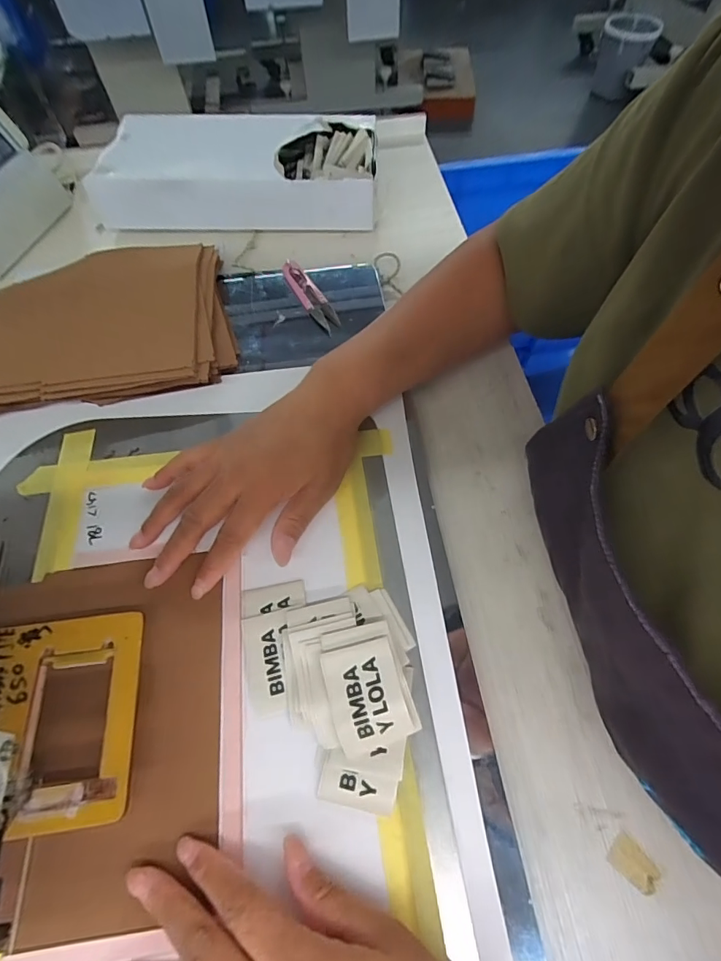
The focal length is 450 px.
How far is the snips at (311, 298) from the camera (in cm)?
43.6
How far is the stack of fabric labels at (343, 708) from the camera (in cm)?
26.0
